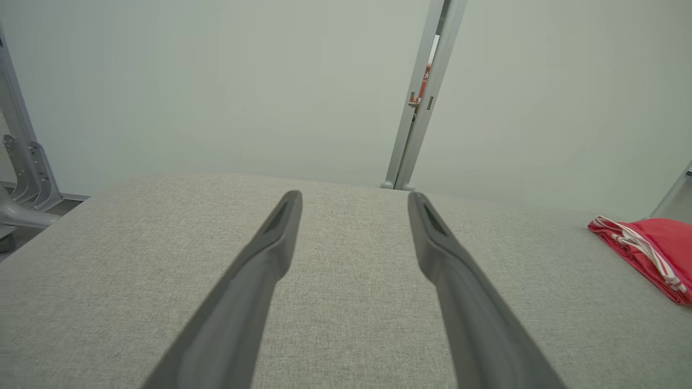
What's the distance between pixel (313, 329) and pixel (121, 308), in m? Pixel (313, 329) and pixel (121, 308) are 0.161 m apart.
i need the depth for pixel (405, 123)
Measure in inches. Pixel (405, 123) has a depth from the camera of 28.5 in.
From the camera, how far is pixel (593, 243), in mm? Seen from the camera, pixel (593, 243) lies at a depth of 416 mm.
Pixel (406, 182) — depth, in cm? The z-distance from the camera to pixel (406, 182) is 81.3 cm.
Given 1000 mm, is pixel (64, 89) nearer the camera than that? Yes.
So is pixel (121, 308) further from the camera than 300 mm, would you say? No.
